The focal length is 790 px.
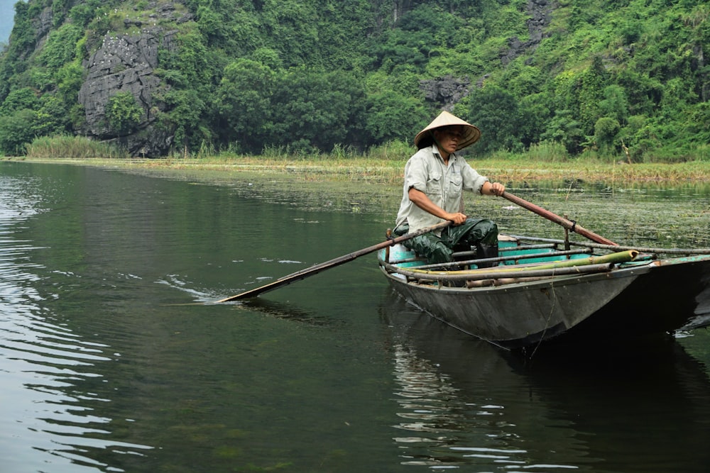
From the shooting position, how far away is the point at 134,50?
52500mm

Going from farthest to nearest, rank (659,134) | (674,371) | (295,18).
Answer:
(295,18)
(659,134)
(674,371)

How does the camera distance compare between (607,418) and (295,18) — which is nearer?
(607,418)

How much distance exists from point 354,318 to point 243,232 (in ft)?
19.0

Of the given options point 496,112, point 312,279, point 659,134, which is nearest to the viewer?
point 312,279

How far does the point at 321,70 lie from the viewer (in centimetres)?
6266

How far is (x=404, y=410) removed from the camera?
458 cm

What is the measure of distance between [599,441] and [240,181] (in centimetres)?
2142

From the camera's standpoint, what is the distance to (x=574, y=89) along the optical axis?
127 ft

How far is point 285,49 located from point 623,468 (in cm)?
6280

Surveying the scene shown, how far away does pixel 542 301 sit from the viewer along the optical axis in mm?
4988

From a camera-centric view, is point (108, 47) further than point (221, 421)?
Yes

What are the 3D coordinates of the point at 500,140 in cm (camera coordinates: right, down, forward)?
(737, -490, 4012)

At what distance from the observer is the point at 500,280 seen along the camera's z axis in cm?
531

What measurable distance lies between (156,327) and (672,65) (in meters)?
33.3

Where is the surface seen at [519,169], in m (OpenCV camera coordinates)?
(5.79, -2.37, 27.81)

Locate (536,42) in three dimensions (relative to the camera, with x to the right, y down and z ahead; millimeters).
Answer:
(12834, -13713, 55906)

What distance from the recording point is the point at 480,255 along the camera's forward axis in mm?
6668

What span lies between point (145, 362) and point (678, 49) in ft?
114

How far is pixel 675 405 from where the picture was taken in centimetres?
467

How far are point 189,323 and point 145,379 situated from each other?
5.17 feet

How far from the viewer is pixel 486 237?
6555 millimetres

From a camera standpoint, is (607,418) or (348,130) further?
(348,130)
